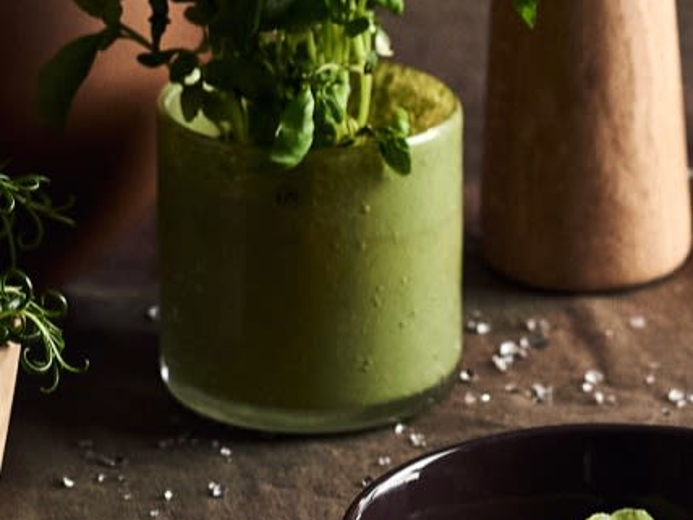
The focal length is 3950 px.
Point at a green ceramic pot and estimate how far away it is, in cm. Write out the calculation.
Pixel: (313, 271)
Edges: (172, 394), (459, 138)
Span in pixels = √((459 − 172)² + (394 − 138)²) = 385 px
Physical span ≈ 11.5 cm
Distance from the camera = focal length × physical span / span in pixels = 3950 × 11.5 / 385 = 118.0 cm
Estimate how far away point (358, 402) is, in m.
1.19
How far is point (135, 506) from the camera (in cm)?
115.7
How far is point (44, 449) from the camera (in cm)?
119.2
